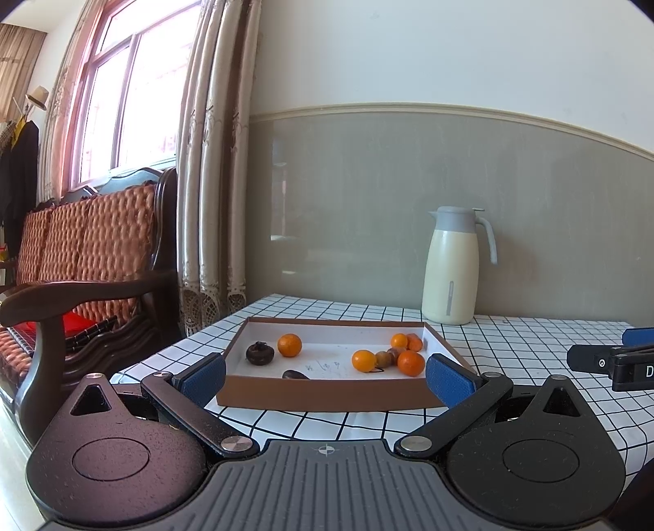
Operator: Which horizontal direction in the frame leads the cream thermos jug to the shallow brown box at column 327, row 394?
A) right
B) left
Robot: B
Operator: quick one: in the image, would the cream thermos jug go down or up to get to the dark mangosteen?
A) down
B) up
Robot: A
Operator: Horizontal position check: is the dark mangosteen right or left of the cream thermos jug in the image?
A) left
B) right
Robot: A
